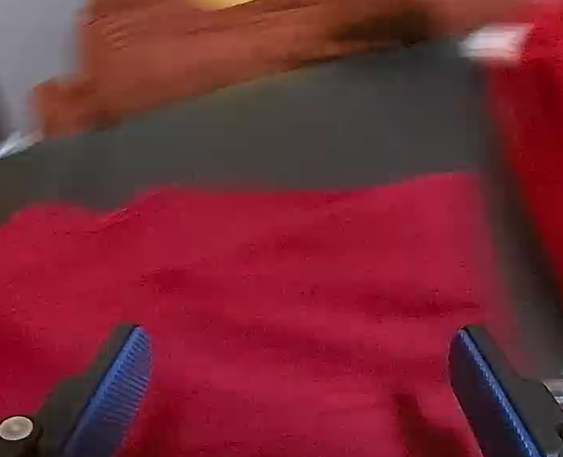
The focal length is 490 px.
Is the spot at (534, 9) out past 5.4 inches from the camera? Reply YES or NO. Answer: YES
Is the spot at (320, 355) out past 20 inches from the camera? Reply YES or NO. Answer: NO
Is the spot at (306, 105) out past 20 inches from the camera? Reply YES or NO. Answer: NO
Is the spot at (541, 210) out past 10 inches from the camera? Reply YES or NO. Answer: NO
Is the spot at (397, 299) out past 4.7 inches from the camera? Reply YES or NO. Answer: YES
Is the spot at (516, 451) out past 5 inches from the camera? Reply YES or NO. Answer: NO
